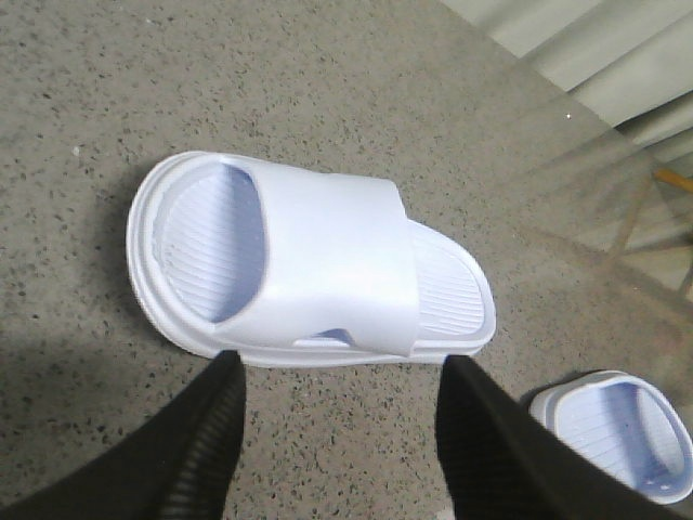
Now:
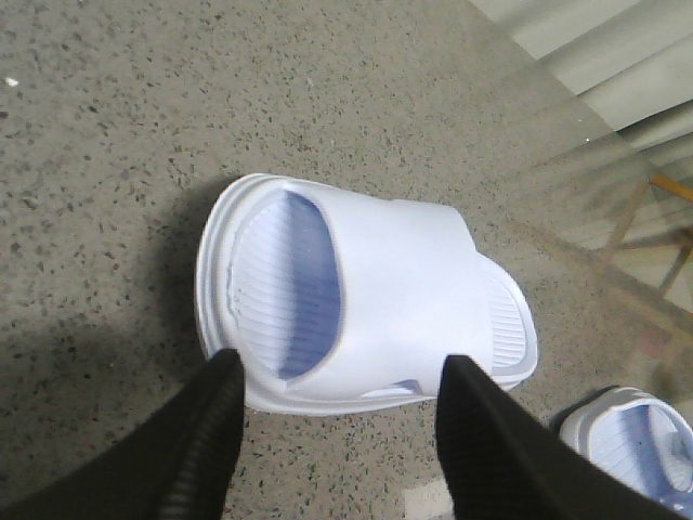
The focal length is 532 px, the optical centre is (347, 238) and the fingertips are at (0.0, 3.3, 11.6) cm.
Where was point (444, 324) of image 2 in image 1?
[371, 280]
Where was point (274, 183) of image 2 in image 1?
[210, 157]
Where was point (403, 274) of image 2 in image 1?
[330, 235]
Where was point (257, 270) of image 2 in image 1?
[195, 233]
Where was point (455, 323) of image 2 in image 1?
[382, 280]
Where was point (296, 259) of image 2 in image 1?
[238, 228]
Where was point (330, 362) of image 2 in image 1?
[254, 307]
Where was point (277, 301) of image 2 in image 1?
[217, 262]
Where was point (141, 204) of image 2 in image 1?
[89, 176]
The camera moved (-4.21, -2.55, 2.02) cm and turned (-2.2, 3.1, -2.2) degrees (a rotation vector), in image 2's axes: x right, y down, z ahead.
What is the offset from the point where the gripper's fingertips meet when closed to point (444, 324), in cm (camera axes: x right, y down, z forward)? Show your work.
Match in image 1: (371, 280)
Lens distortion: small
With the camera's turn undone = (371, 280) rotated by (2.2, -3.1, 2.2) degrees = (341, 260)
Parallax in x = 341 - 444 = -103 px
Pixels from centre = 341 - 347 = -6 px
Depth = (focal length * move right - pixels from centre * move ahead) / parallax = (532 * (-4.21) - (-6) * 2.02) / (-103) = (-2239.72 - (-12.12)) / (-103) = -2227.6 / (-103) = 21.6 cm
Right of the camera = (x - centre x) * depth / focal length = (444 - 347) * 21.6 / 532 = 3.9 cm
Down from the camera = (y - centre y) * depth / focal length = (324 - 238) * 21.6 / 532 = 3.5 cm
Offset = (right, down, depth) - fingertips = (3.9, 3.5, 21.6) - (0.0, 3.3, 11.6) = (3.9, 0.2, 10.0) cm
Would closing now pinch that exact spot? no
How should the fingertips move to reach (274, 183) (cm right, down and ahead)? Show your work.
Match in image 1: (210, 157)
Lens distortion: small
With the camera's turn undone = (210, 157) rotated by (2.2, -3.1, 2.2) degrees = (181, 129)
Parallax in x = 181 - 274 = -93 px
Pixels from centre = 181 - 347 = -166 px
Depth = (focal length * move right - pixels from centre * move ahead) / parallax = (532 * (-4.21) - (-166) * 2.02) / (-93) = (-2239.72 - (-335.32)) / (-93) = -1904.4 / (-93) = 20.5 cm
Right of the camera = (x - centre x) * depth / focal length = (274 - 347) * 20.5 / 532 = -2.8 cm
Down from the camera = (y - centre y) * depth / focal length = (183 - 238) * 20.5 / 532 = -2.1 cm
Offset = (right, down, depth) - fingertips = (-2.8, -2.1, 20.5) - (0.0, 3.3, 11.6) = (-2.8, -5.4, 8.9) cm
Would closing now pinch that exact spot? no
